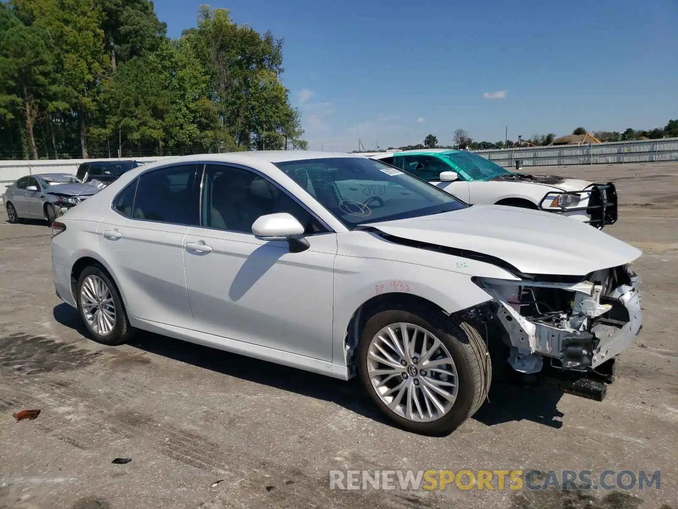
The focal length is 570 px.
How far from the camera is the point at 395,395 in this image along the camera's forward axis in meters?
3.57

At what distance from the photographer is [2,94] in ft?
133

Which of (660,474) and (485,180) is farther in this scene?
(485,180)

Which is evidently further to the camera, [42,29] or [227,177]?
[42,29]

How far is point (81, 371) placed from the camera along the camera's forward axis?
15.5ft

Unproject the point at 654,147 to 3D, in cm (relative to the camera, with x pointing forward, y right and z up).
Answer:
(4184, 2335, 791)

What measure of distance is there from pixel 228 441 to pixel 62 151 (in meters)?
55.3

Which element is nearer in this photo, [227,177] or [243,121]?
[227,177]

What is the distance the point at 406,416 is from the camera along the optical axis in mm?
3492

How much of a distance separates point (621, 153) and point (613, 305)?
4520 cm

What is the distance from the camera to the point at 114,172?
73.7ft

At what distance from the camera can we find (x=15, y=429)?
3.75 m

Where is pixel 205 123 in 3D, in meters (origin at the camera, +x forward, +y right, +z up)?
(54.72, -12.92, 12.64)

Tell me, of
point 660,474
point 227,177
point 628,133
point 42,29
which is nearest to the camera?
point 660,474

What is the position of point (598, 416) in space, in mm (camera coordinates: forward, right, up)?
(3668, 1685, -1048)

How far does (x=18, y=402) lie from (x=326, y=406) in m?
2.27

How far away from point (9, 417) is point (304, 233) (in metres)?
2.40

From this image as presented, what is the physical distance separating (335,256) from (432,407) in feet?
3.61

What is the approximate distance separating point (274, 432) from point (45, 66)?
45.8 meters

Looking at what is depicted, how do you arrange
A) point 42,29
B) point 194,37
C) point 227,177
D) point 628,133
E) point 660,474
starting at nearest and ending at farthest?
point 660,474 → point 227,177 → point 42,29 → point 194,37 → point 628,133

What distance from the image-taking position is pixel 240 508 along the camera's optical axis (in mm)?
2809

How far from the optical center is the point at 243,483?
3.02 m

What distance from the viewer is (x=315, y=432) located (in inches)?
140
